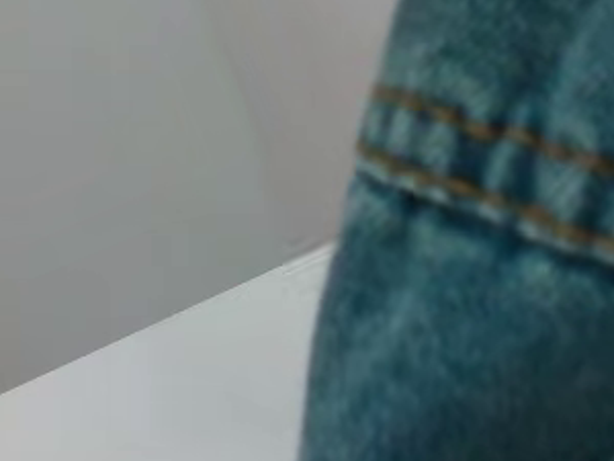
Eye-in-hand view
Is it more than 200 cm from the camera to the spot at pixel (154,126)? no
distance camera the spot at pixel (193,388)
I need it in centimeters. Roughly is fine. approximately 63 cm
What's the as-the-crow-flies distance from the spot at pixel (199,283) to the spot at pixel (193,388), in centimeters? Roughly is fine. approximately 82 cm
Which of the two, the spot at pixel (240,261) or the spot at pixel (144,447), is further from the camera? the spot at pixel (240,261)
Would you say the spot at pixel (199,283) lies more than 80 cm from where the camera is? yes
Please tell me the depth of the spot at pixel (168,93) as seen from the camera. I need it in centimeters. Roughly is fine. approximately 136 cm
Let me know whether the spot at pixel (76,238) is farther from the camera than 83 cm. yes
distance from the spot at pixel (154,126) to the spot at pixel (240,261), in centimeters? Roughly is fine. approximately 20 cm
